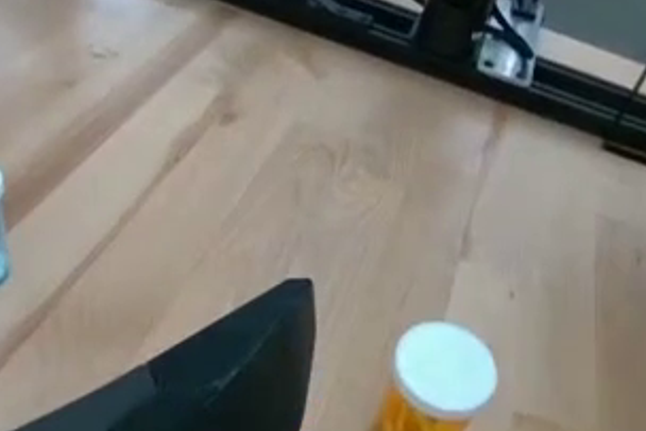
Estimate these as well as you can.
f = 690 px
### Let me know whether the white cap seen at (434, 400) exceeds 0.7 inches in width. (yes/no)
Yes.

